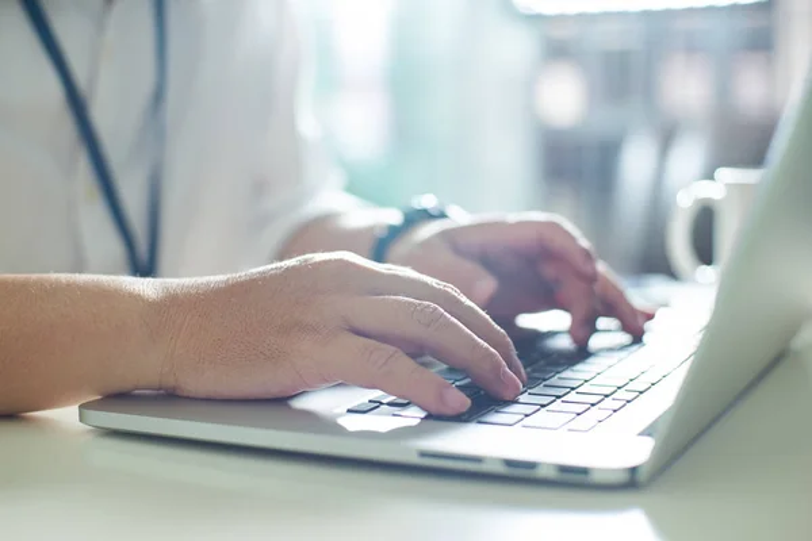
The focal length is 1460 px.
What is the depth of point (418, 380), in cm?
66.7
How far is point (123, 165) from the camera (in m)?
1.100
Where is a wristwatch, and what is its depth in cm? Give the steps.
Location: (410, 221)
Opposite edges: (372, 248), (455, 206)
Apparent size = sqrt((455 - 372)**2 + (248 - 206)**2) = 93 px
True size ~ 6.3 cm
Depth = focal length * true size / apparent size = 1460 * 6.3 / 93 = 98.9 cm
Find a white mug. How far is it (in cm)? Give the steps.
Location: (724, 221)
Opposite edges: (677, 276), (739, 169)
Apparent size = sqrt((739 - 677)**2 + (276 - 169)**2) = 124 px
True size ~ 10.0 cm
Depth = focal length * true size / apparent size = 1460 * 10.0 / 124 = 117.7 cm
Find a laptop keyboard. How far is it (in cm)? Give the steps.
Location: (555, 384)
Opposite edges: (349, 411), (690, 355)
Apparent size = sqrt((690 - 349)**2 + (411 - 355)**2) = 346 px
True size ~ 17.1 cm
Depth = focal length * true size / apparent size = 1460 * 17.1 / 346 = 72.2 cm
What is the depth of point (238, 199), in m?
1.170
